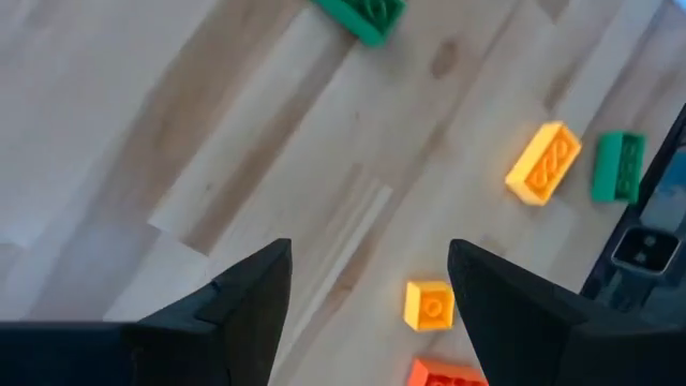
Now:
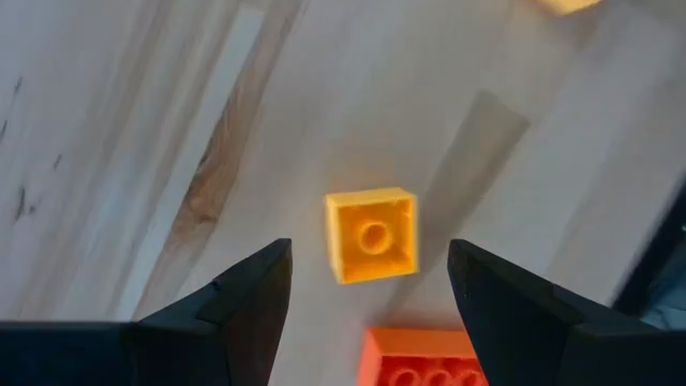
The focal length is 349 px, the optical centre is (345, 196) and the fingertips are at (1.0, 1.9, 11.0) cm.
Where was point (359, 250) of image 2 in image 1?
[426, 313]
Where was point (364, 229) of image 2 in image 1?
[430, 303]
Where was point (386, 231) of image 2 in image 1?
[439, 305]
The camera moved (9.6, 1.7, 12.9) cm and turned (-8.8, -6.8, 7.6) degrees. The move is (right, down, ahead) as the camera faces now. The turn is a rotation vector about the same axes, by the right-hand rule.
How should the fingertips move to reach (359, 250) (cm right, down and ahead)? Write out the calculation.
Match in image 1: (426, 313)
Lens distortion: small
Corrected for the turn = (426, 313) rotated by (8.8, 6.8, -7.6) degrees = (479, 245)
Disparity in x = 479 − 359 = 120 px
Pixels from centre = 479 − 345 = 134 px
Depth = (focal length × move right − pixels from centre × move ahead) / disparity = (349 × 9.6 − 134 × 12.9) / 120 = (3350.4 − 1728.6) / 120 = 1621.8 / 120 = 13.5 cm
Right of the camera = (x − centre x) × depth / focal length = (359 − 345) × 13.5 / 349 = 0.5 cm
Down from the camera = (y − centre y) × depth / focal length = (250 − 196) × 13.5 / 349 = 2.1 cm
Offset = (right, down, depth) − fingertips = (0.5, 2.1, 13.5) − (1.0, 1.9, 11.0) = (-0.5, 0.2, 2.5) cm
Between the fingers? no
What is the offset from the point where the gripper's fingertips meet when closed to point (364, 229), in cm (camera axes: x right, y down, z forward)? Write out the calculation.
Match in image 1: (430, 303)
Lens distortion: small
Corrected for the turn = (430, 303) rotated by (8.8, 6.8, -7.6) degrees = (482, 235)
Disparity in x = 482 − 364 = 118 px
Pixels from centre = 482 − 345 = 137 px
Depth = (focal length × move right − pixels from centre × move ahead) / disparity = (349 × 9.6 − 137 × 12.9) / 118 = (3350.4 − 1767.3) / 118 = 1583.1 / 118 = 13.4 cm
Right of the camera = (x − centre x) × depth / focal length = (364 − 345) × 13.4 / 349 = 0.7 cm
Down from the camera = (y − centre y) × depth / focal length = (229 − 196) × 13.4 / 349 = 1.3 cm
Offset = (right, down, depth) − fingertips = (0.7, 1.3, 13.4) − (1.0, 1.9, 11.0) = (-0.3, -0.6, 2.4) cm
Between the fingers? no
